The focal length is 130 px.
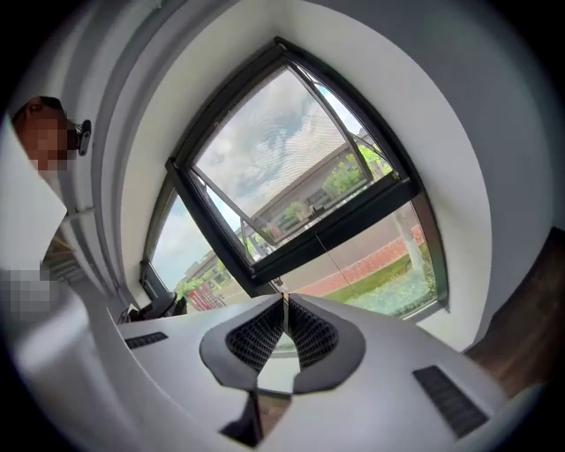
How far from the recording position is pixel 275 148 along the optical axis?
22.86 inches

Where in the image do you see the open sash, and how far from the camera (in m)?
[283, 168], 0.600 m

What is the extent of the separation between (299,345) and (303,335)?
15mm

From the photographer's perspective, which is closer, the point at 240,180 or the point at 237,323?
the point at 237,323

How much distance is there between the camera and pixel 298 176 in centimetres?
59.3

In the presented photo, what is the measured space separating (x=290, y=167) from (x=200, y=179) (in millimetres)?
552

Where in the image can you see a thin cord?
(335, 263)

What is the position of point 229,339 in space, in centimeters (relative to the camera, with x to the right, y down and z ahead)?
(-2.7, 5.5, 5.1)

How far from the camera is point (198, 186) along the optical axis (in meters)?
0.693

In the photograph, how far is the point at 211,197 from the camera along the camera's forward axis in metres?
0.725

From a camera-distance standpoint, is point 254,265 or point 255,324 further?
point 254,265

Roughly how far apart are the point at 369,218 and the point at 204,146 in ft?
3.026

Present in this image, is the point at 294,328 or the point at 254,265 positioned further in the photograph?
the point at 254,265

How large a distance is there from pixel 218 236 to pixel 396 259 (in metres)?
0.967

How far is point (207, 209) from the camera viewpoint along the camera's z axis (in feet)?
2.255

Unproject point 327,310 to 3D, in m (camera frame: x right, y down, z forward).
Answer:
(0.026, 0.051, 0.072)

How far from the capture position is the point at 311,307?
0.259ft

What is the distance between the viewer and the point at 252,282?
2.310ft

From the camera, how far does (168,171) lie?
0.676 m
